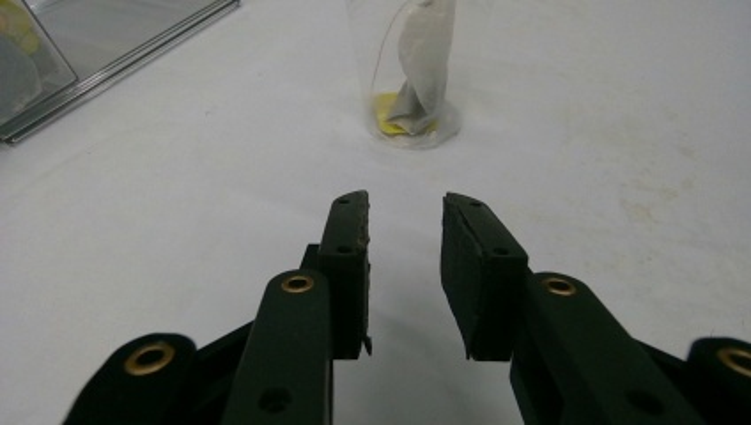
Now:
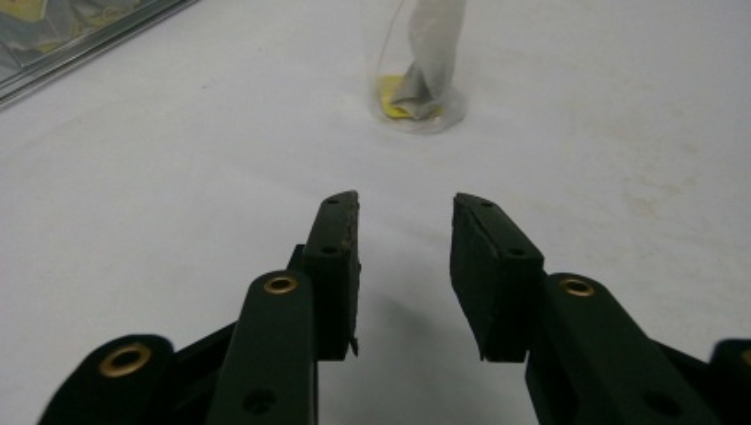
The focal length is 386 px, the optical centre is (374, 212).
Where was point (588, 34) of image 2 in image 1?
[581, 43]
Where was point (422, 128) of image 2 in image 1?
[418, 143]
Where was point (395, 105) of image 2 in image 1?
[391, 122]
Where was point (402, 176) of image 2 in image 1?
[399, 191]
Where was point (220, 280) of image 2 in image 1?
[223, 300]
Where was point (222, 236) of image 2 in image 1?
[225, 256]
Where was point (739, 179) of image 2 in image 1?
[737, 180]
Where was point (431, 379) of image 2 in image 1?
[430, 392]
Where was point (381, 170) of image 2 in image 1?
[378, 186]
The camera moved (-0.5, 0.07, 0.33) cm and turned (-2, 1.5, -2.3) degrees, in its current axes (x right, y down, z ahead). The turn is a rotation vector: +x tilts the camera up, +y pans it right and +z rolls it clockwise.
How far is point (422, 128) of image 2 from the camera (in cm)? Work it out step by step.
In image 1: (418, 143)
Lens distortion: small
With the camera's turn undone = (418, 143) rotated by (2, -1.5, 2.3) degrees = (411, 131)
Disparity in x = 411 - 422 = -11 px
Pixels from centre = 411 - 374 = 37 px
Depth = (focal length * move right - pixels from centre * move ahead) / disparity = (386 * (-0.5) - 37 * 0.33) / (-11) = (-193 - 12.21) / (-11) = -205.21 / (-11) = 18.7 cm
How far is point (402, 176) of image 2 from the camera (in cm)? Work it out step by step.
In image 1: (399, 191)
Lens distortion: small
With the camera's turn undone = (399, 191) rotated by (2, -1.5, 2.3) degrees = (390, 178)
Disparity in x = 390 - 402 = -12 px
Pixels from centre = 390 - 374 = 16 px
Depth = (focal length * move right - pixels from centre * move ahead) / disparity = (386 * (-0.5) - 16 * 0.33) / (-12) = (-193 - 5.28) / (-12) = -198.28 / (-12) = 16.5 cm
